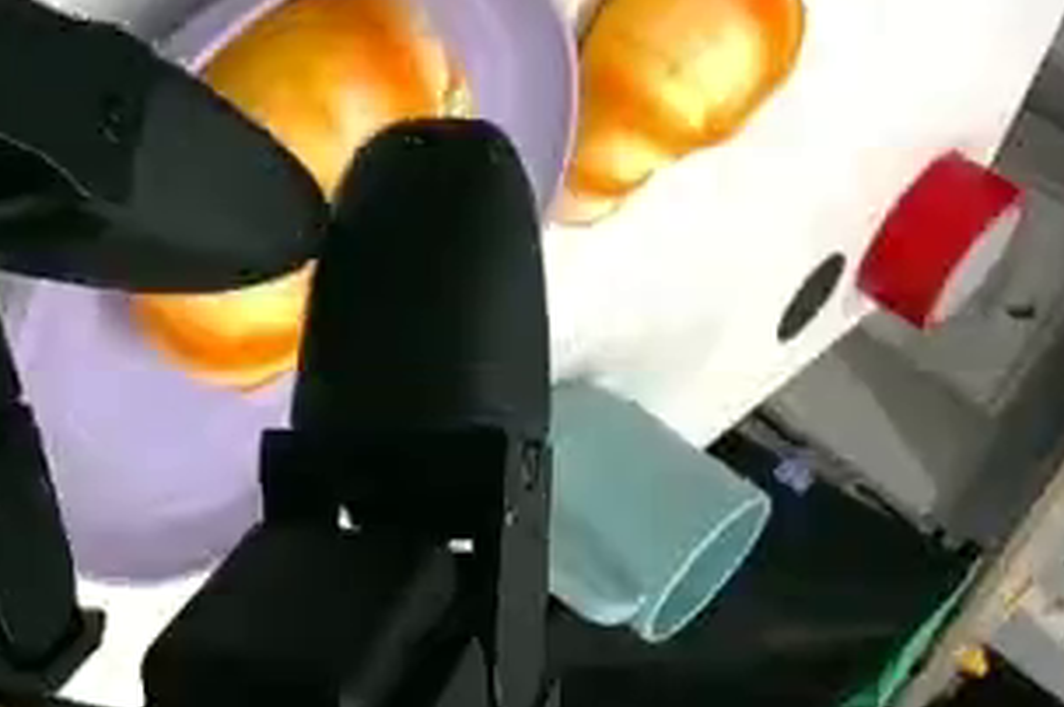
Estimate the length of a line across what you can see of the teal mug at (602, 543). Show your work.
Physical size ≈ 8.3 cm
Edge pixels: (562, 605), (675, 436)
Size in pixels = √((675 - 562)² + (605 - 436)²) = 203 px
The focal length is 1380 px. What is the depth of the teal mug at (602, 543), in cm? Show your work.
Distance from the camera = focal length × physical size / size in pixels = 1380 × 8.3 / 203 = 56.4 cm
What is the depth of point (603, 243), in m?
0.52
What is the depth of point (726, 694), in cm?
110.6
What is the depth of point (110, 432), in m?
0.37
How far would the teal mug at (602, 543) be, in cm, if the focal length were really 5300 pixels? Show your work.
Distance from the camera = focal length × physical size / size in pixels = 5300 × 8.3 / 203 = 216.7 cm
